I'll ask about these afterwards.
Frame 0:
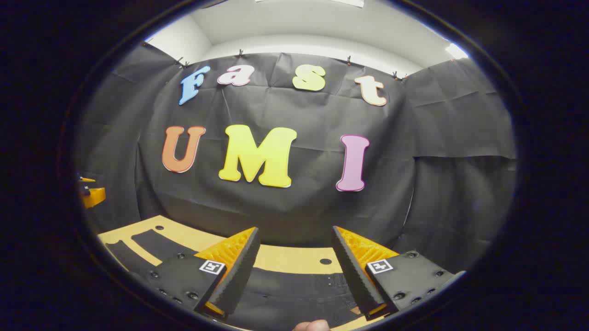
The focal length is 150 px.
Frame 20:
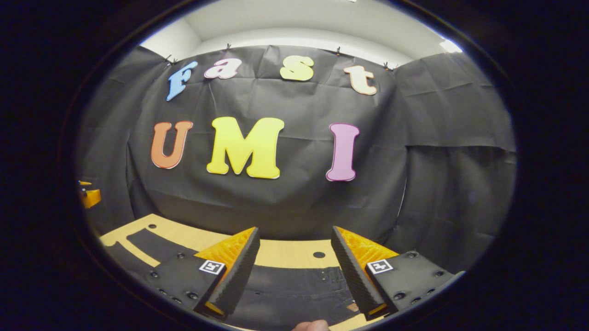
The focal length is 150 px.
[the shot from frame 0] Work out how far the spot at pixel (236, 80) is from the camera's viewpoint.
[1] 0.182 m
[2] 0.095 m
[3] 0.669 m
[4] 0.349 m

[3]

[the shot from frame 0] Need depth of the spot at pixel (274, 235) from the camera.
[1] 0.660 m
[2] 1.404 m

[1]

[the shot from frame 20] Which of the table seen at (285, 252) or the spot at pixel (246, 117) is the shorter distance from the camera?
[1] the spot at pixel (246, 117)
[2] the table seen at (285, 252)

[2]

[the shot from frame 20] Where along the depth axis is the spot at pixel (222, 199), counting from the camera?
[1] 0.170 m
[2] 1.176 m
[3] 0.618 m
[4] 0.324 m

[3]

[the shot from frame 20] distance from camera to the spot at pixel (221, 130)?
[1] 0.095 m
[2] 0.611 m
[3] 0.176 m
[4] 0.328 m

[2]

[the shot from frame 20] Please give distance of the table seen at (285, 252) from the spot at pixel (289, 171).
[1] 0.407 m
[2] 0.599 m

[1]

